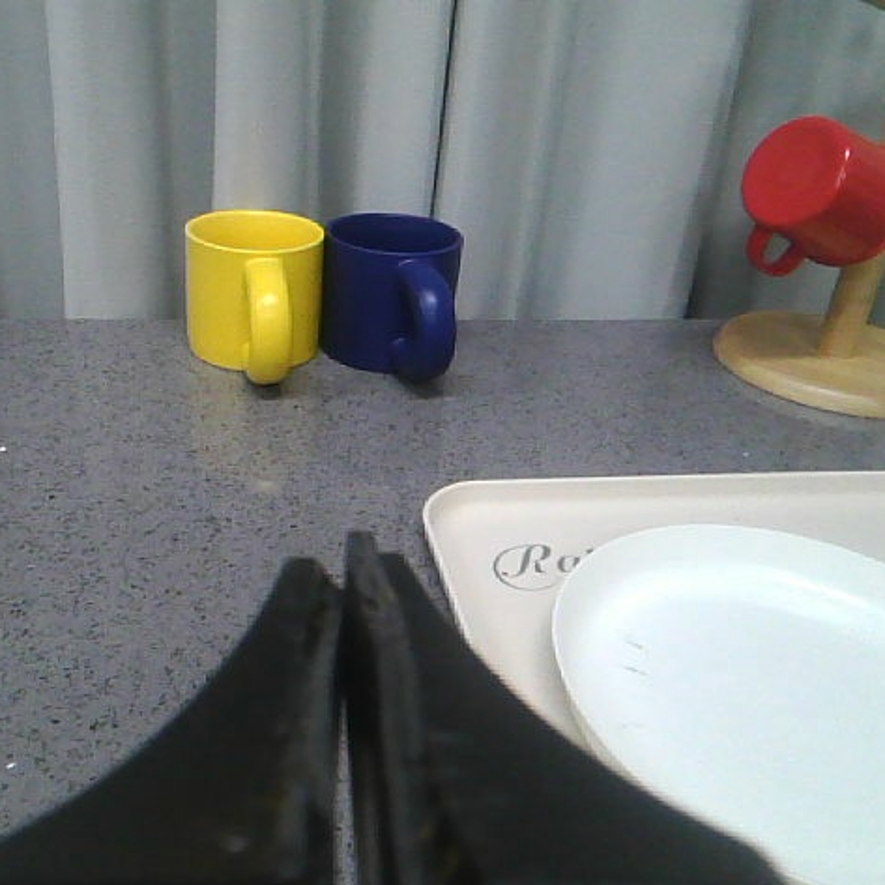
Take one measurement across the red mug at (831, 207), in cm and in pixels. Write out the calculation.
Real span ~ 8.4 cm
Edges: (825, 119), (836, 264)
Apparent span = sqrt((836 - 825)**2 + (264 - 119)**2) = 145 px
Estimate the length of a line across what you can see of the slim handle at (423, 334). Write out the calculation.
Real span ~ 7.2 cm
Edges: (420, 381), (429, 263)
Apparent span = sqrt((429 - 420)**2 + (381 - 263)**2) = 118 px
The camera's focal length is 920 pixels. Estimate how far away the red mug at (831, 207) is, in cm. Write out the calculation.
Distance = focal length * real span / apparent span = 920 * 8.4 / 145 = 53.3 cm
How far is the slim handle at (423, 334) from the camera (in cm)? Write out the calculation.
Distance = focal length * real span / apparent span = 920 * 7.2 / 118 = 56.1 cm
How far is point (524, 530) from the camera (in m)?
0.439
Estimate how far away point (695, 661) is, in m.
0.361
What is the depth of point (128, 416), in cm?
52.3
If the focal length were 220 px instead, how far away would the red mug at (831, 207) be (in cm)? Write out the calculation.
Distance = focal length * real span / apparent span = 220 * 8.4 / 145 = 12.7 cm
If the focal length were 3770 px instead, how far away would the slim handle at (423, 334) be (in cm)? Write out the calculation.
Distance = focal length * real span / apparent span = 3770 * 7.2 / 118 = 230.0 cm
